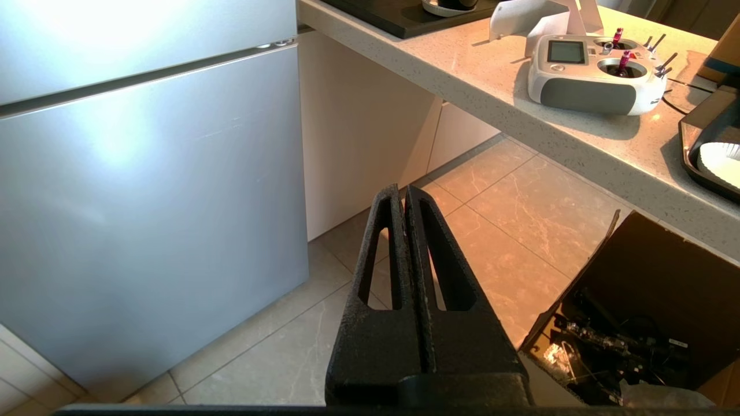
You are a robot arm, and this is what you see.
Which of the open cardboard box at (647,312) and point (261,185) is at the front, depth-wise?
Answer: Point (261,185).
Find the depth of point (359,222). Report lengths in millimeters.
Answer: 1388 millimeters.
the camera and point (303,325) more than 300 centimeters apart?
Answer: No.
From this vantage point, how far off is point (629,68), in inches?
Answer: 17.4 inches.
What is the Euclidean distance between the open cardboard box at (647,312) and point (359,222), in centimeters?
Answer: 94.2 centimeters.
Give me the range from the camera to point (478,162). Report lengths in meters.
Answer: 1.710 meters.
